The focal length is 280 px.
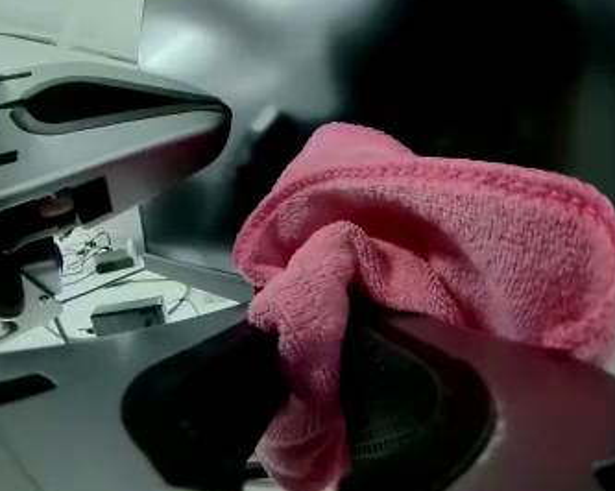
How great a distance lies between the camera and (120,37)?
101.85 inches

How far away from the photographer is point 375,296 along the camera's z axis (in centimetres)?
8.8

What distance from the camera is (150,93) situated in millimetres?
102

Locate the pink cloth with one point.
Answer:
(458, 248)

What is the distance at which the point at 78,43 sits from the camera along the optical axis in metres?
2.473
